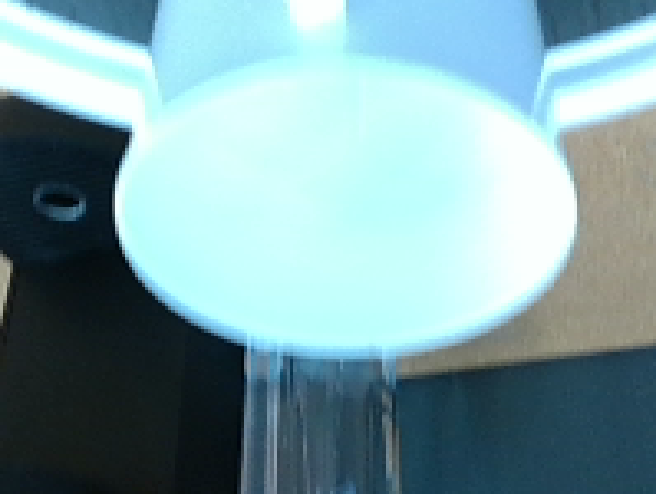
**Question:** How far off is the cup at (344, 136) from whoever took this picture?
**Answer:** 15 centimeters

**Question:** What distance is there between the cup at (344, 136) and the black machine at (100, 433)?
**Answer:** 42 centimeters

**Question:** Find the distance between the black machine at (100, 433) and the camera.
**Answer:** 53 centimeters

